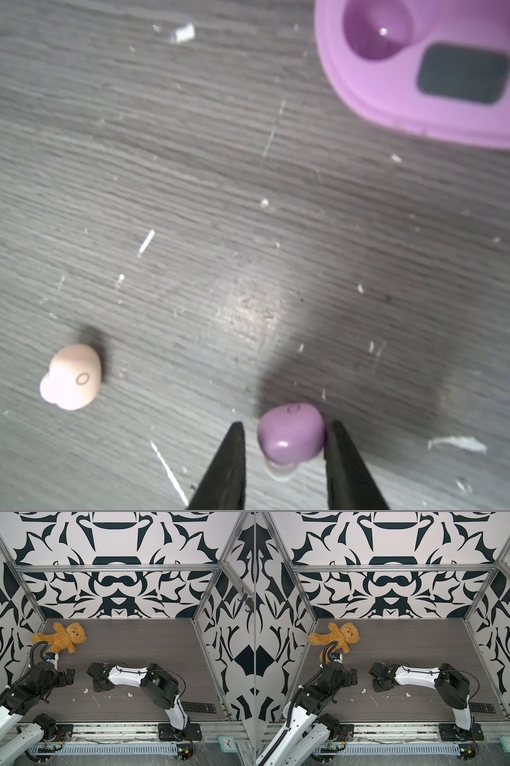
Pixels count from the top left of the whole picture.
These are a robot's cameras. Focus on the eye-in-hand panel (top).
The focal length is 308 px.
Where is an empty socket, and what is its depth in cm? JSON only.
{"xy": [380, 25], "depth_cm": 6.1}
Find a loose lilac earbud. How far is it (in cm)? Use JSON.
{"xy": [289, 434], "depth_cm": 9.0}
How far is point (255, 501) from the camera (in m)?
0.116
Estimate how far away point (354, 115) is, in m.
0.079
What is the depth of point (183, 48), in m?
0.085
